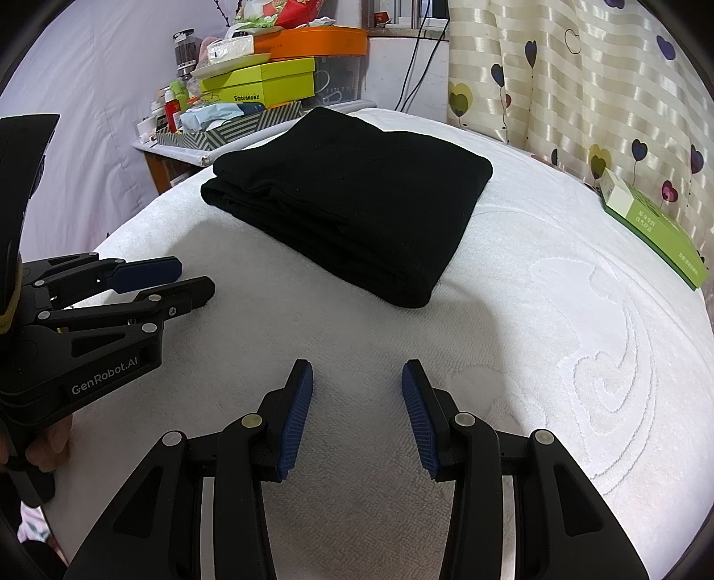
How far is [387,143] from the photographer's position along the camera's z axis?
233 mm

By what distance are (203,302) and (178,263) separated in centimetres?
4.2

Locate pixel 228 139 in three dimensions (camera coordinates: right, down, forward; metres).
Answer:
(-0.216, -0.273, 0.377)

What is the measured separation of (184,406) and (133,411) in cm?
3.8

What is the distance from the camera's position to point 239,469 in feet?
0.18

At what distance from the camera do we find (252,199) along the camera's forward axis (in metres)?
0.19

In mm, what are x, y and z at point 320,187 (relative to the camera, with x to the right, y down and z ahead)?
(-22, -74, 170)

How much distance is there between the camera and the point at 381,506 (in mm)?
87

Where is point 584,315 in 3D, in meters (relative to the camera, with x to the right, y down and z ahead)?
(0.164, 0.011, 0.146)

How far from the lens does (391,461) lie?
9.9cm

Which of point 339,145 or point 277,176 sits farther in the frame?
point 339,145

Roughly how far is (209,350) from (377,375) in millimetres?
88

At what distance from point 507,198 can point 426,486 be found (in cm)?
26.4

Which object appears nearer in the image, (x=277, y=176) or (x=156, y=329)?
(x=156, y=329)

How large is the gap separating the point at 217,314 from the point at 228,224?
9.2 cm

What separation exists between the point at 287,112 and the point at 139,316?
50.9 centimetres

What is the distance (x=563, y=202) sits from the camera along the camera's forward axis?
250mm

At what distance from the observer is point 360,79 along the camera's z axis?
22.04 inches

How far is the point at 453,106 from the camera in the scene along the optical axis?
1.348 ft

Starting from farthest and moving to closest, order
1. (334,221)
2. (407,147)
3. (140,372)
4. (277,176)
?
(407,147) > (277,176) > (334,221) > (140,372)

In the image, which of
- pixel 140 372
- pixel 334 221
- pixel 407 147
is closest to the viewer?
pixel 140 372

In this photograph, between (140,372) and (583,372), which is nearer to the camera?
(140,372)

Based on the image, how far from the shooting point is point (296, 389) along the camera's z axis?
96mm
